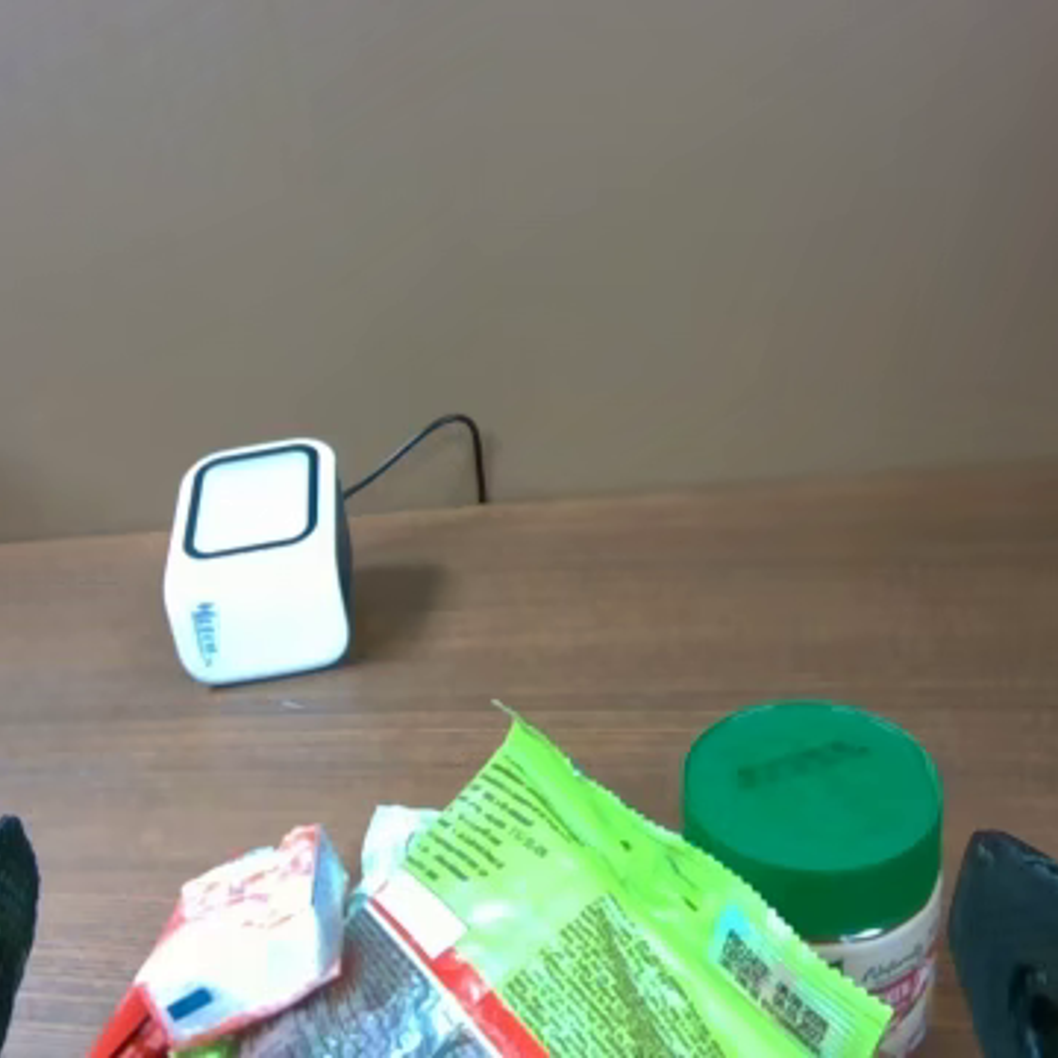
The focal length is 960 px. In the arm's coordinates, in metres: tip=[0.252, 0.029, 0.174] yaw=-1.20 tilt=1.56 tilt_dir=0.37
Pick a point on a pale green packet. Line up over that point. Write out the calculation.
Pale green packet: pixel (583, 877)
Spot straight below the gripper: below the picture
Offset right in the picture: about 0.004 m
Offset up in the picture: about 0.113 m
Picture right, in the arm's axes = (cos(yaw), sin(yaw)) = (cos(-1.20), sin(-1.20)) = (0.362, -0.932)
Picture up, in the arm's axes = (-sin(yaw), cos(yaw)) = (0.932, 0.362)
Move = offset right * picture right + offset up * picture up = 0.004 * (0.362, -0.932) + 0.113 * (0.932, 0.362) = (0.107, 0.037) m
Goal = tip + move = (0.252, 0.029) + (0.107, 0.037) = (0.359, 0.066) m
Distance to move = sqrt(0.107^2 + 0.037^2) = 0.113 m
Already lined up (within 0.02 m)? 0.113 >= 0.02, so no
